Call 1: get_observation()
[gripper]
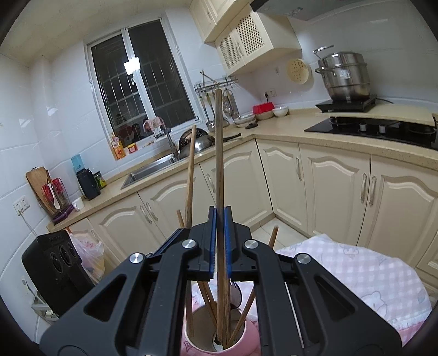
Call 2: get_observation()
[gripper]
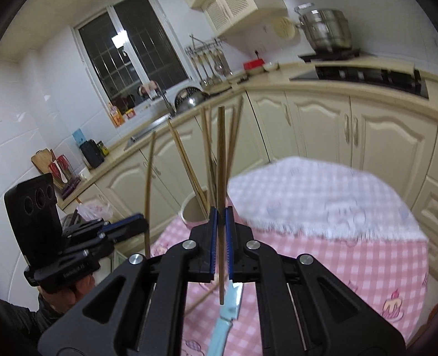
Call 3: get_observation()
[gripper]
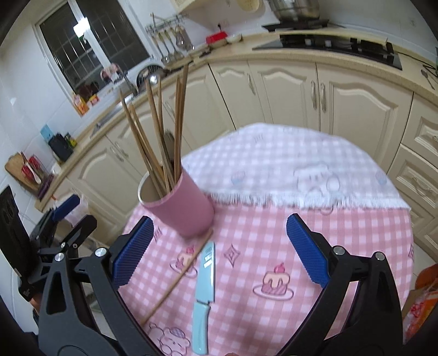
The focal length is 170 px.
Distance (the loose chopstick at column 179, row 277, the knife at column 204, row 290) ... 0.05 meters
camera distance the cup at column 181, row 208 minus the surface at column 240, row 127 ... -1.19 meters
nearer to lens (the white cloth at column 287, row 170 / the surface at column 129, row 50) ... the white cloth at column 287, row 170
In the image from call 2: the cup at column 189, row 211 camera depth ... 0.28 meters
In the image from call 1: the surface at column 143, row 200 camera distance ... 0.96 meters
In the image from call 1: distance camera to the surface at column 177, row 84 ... 1.51 meters
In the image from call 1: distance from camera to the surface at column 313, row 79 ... 1.05 meters
